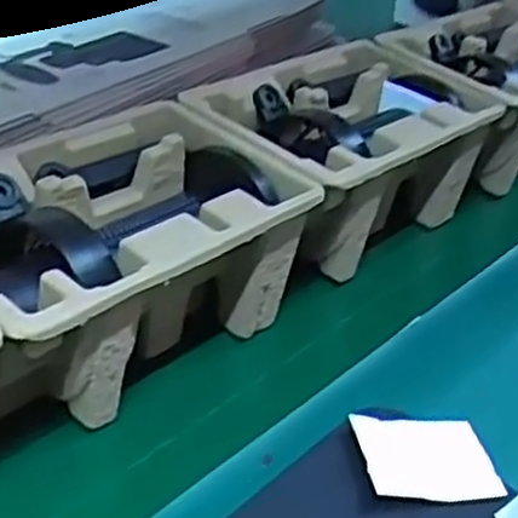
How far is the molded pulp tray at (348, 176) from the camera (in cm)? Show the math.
Edge pixels: (196, 87), (348, 281)
True size ≈ 18.8 cm
Size in pixels = √((348 − 196)² + (281 − 87)²) = 246 px
Focal length ≈ 910 px
Distance from the camera = focal length × true size ÷ size in pixels = 910 × 18.8 ÷ 246 = 69.5 cm
